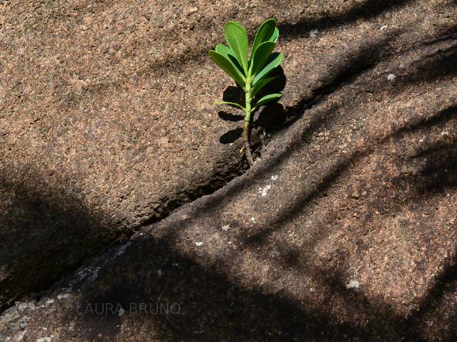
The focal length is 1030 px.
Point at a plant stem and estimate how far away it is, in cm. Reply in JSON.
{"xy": [248, 126], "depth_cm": 109.6}
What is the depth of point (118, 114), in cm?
111.9
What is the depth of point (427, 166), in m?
1.040
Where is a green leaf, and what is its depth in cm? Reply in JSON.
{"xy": [237, 42], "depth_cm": 109.0}
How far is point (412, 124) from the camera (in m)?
1.067
